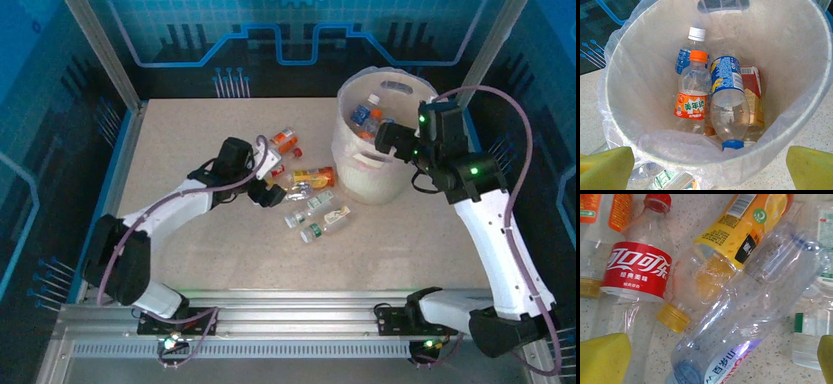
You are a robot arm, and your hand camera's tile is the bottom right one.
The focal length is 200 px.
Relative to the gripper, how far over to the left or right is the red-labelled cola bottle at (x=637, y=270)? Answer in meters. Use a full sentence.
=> To line the gripper up with the red-labelled cola bottle at (x=637, y=270), it needs to move 0.08 m left.
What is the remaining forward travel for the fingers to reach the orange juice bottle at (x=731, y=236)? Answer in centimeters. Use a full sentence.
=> Depth-wise, along the approach, the orange juice bottle at (x=731, y=236) lies in front of the fingers by 11 cm.
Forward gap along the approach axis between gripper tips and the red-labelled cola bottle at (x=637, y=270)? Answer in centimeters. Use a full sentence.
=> Projected onto the approach axis, the distance from the fingertips to the red-labelled cola bottle at (x=637, y=270) comes to 9 cm.
